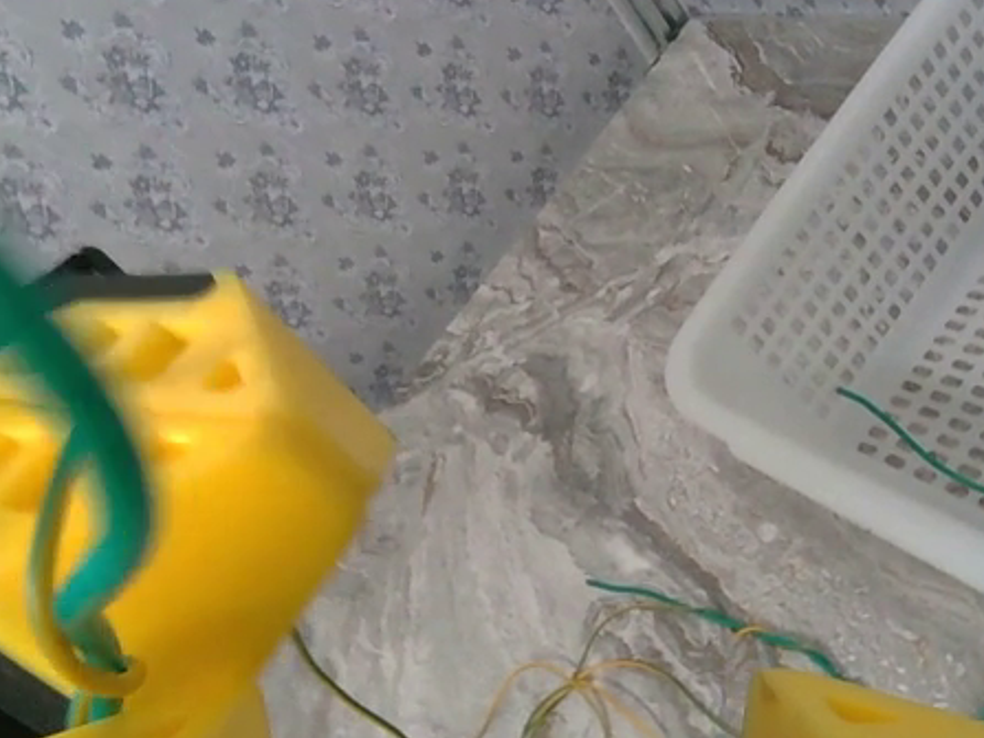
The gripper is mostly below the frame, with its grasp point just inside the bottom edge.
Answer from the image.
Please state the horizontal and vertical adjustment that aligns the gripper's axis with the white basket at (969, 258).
Shift 24.1 centimetres to the right and 5.2 centimetres down.
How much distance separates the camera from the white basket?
43.4 centimetres from the camera.
